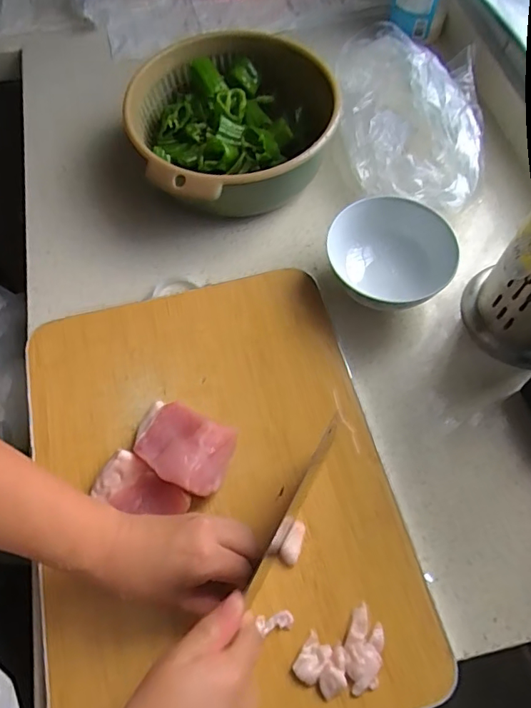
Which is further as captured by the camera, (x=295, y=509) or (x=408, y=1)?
(x=408, y=1)

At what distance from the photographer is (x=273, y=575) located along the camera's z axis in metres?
0.402

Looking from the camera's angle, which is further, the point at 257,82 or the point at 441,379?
the point at 257,82

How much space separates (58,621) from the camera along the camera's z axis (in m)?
0.391

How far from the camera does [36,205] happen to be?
60.8cm

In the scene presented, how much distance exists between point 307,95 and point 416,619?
1.864ft

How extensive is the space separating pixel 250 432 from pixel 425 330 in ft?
0.681

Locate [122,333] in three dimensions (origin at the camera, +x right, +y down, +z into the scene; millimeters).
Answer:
(-144, -20, 508)

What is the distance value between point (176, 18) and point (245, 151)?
0.373 meters

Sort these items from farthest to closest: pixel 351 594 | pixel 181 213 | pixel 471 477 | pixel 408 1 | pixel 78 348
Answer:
pixel 408 1, pixel 181 213, pixel 78 348, pixel 471 477, pixel 351 594

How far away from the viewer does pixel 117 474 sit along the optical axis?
0.421 m

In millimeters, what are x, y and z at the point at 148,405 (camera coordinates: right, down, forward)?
(-109, 47, 471)

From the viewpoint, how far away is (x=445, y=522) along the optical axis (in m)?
0.434

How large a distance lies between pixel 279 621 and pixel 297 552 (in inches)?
2.02

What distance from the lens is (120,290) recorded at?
0.544m

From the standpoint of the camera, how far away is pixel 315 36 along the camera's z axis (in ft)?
2.492

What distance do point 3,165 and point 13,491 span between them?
0.798 metres

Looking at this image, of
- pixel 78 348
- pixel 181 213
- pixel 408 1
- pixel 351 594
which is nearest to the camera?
pixel 351 594

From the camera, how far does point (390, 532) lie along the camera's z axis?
0.411 metres

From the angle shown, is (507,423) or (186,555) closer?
(186,555)

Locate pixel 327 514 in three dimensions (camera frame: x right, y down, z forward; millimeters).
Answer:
(52, 134, 422)

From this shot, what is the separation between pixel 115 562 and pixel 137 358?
8.17 inches

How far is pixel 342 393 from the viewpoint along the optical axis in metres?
0.476
